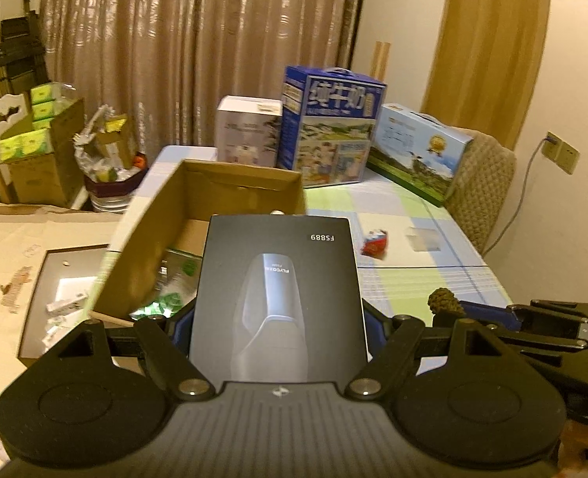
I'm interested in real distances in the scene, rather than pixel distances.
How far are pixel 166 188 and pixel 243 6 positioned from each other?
1328mm

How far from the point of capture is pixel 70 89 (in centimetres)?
95.1

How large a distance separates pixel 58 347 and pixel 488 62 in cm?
114.3

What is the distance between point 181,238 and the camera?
0.502 meters

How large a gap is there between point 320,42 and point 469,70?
34.67 inches

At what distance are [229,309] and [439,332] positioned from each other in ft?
0.282

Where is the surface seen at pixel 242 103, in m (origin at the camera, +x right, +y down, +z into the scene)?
(-0.111, -0.297, 0.589)

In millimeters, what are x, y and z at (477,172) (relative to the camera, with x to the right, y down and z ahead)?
(672, -237, 896)

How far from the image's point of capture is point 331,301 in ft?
0.424

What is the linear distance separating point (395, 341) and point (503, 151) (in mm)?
1152

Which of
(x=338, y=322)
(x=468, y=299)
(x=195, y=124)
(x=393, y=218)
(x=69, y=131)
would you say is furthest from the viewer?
(x=195, y=124)

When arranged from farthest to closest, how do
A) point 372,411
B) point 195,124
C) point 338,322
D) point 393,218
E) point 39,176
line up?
point 195,124, point 39,176, point 393,218, point 338,322, point 372,411

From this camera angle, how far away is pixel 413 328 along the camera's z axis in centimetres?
9.1

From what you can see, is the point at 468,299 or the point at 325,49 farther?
the point at 325,49

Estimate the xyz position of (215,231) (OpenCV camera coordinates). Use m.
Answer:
(-0.040, -0.004, 0.147)

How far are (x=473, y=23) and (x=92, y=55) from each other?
184.1 centimetres

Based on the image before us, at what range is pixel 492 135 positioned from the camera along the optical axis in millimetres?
869

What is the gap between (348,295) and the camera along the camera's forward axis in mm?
132

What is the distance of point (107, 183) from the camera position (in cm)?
98.9

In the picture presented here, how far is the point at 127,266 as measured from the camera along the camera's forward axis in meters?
0.298

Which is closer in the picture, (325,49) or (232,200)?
(232,200)

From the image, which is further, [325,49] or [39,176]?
[325,49]

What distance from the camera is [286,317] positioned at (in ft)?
0.399
